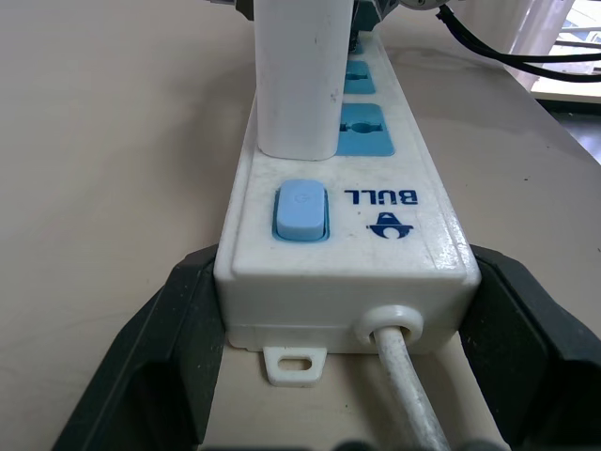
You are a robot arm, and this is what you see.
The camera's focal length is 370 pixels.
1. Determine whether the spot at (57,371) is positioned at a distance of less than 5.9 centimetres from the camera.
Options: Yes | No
No
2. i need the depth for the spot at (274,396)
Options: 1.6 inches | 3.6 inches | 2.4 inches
3.6 inches
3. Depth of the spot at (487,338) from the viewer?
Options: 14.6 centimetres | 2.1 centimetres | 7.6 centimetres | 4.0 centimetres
7.6 centimetres
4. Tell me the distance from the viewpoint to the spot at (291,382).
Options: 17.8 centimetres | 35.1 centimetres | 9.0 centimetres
9.0 centimetres
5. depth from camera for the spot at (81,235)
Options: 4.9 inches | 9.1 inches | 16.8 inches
4.9 inches
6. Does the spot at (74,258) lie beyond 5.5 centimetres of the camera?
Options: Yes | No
Yes
